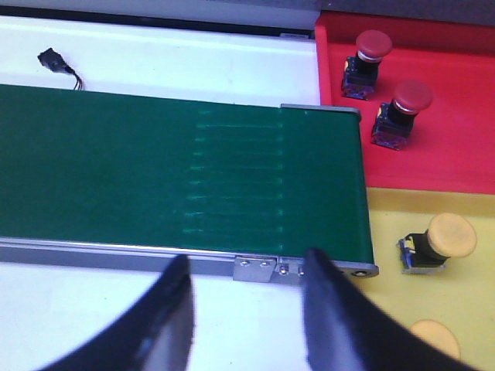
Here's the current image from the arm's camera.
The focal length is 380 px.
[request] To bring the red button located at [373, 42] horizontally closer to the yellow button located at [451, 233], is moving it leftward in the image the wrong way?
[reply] Yes
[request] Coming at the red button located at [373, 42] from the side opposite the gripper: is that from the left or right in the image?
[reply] Right
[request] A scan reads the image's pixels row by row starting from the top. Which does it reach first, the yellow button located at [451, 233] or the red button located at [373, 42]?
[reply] The red button
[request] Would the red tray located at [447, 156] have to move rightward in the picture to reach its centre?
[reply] No
